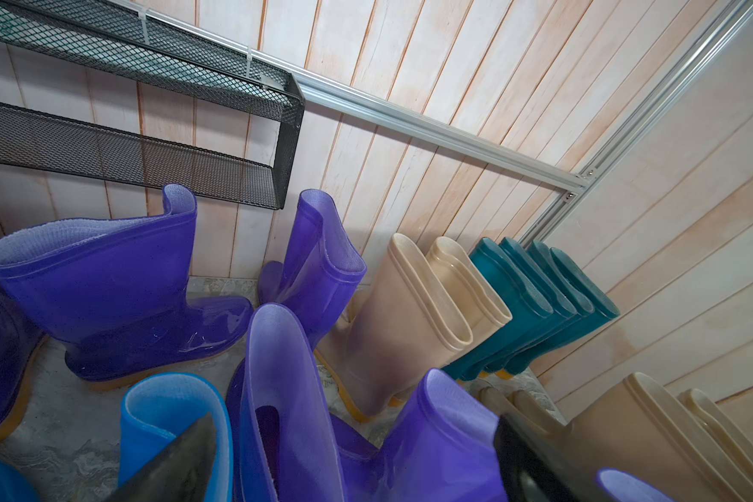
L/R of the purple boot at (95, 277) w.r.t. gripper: left
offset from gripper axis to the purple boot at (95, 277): left by 227 mm; down by 36 mm
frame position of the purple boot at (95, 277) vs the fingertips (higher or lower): higher
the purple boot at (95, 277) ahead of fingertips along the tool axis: 157 mm
